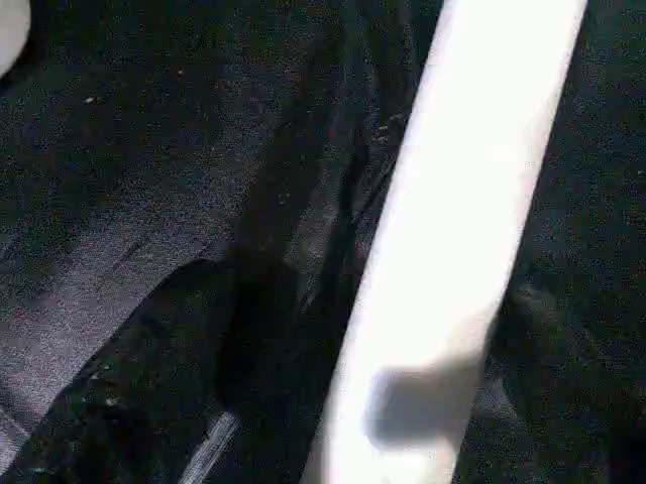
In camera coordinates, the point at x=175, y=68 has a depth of 13 centimetres.
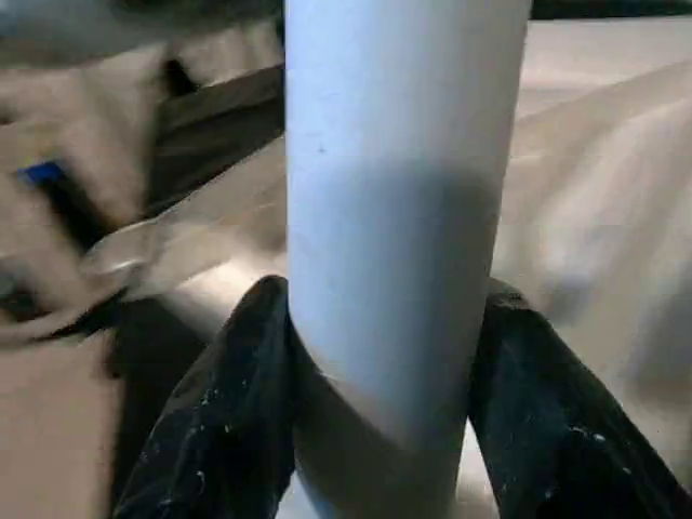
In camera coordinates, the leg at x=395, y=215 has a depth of 7 centimetres.
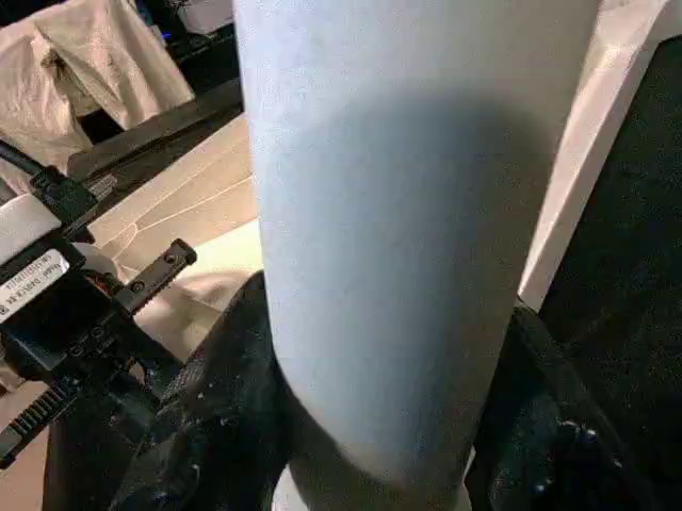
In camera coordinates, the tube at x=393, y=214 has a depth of 5 centimetres.
